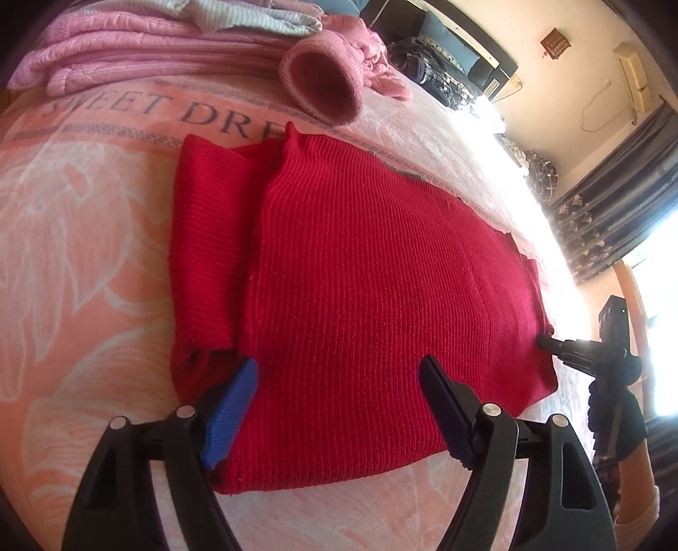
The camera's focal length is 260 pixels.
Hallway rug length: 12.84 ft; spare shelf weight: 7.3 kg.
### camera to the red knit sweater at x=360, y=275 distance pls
163 millimeters

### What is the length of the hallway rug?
12.84 ft

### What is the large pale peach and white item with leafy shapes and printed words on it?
It is a bedspread or bed sheet.

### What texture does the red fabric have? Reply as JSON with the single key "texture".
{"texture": "ribbed knit"}

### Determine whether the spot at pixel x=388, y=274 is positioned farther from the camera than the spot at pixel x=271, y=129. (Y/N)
N

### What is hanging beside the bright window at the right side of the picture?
It is a dark gray curtain.

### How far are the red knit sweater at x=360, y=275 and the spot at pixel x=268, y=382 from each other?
85 millimeters

